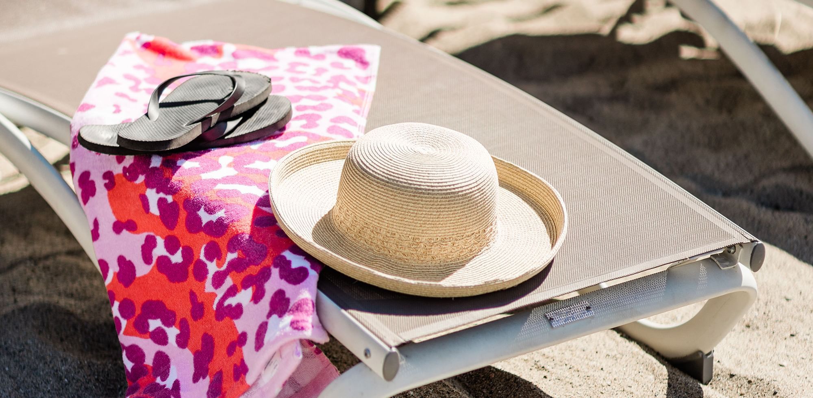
Teleop here, how wide is the hat crown so I can set the jaws? Reply in plain English. Answer: The width across the hat crown works out to 0.178 m.
What distance is the black flip flop @ (222, 130) from the camera at? Reply in plain English. Answer: The distance from the camera to the black flip flop @ (222, 130) comes out to 1.388 m.
distance camera the hat band
Reply in plain English. Answer: Seen from the camera, the hat band lies at a depth of 1.160 m.
Work out how long the straw sun hat is. Reply in plain English. Answer: The object referred to as the straw sun hat is roughly 0.342 m long.
What is the true 3D distance from the straw sun hat @ (418, 210) to the pair of flip flops @ (196, 116)? Reply in plain English. Answer: The estimated distance from the pair of flip flops @ (196, 116) to the straw sun hat @ (418, 210) is 0.408 m.
How much does the pair of flip flops measure along its longest side? Reply in plain English. Answer: Tip to tip, the pair of flip flops measures about 0.290 m.
Say the depth of the hat brim. Reply in plain English. Answer: The scene depth at the hat brim is 1.158 m.
